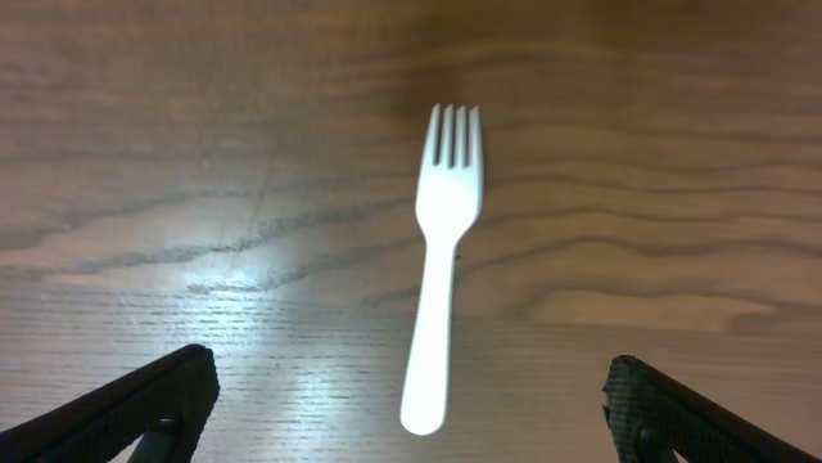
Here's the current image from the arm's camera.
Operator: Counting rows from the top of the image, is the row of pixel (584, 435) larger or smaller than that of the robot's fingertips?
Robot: Larger
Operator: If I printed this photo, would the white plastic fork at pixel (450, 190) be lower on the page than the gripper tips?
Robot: Nope
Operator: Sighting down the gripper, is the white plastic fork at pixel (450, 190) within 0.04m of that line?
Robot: Yep
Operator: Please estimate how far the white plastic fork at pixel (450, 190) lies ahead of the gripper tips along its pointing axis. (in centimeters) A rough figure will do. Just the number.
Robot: 9
